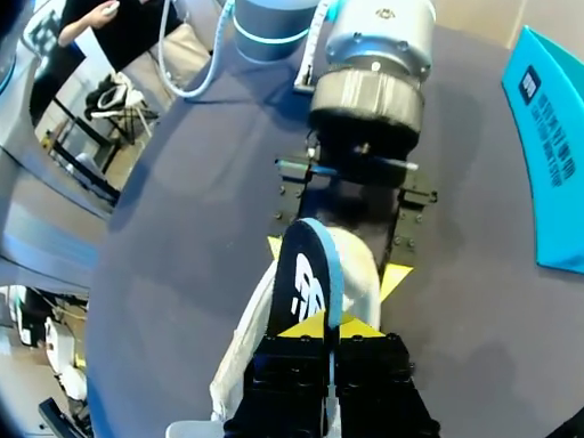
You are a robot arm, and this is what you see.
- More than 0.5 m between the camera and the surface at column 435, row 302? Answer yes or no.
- no
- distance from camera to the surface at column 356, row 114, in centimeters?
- Maybe 10.5 cm.
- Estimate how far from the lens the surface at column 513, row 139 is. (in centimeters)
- Its depth is about 22.6 cm.
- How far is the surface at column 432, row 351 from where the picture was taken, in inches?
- Looks like 6.9 in.
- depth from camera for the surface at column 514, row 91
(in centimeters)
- Approximately 22.3 cm.
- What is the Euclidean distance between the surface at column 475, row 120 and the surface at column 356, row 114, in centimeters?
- Estimated: 28.9 cm.
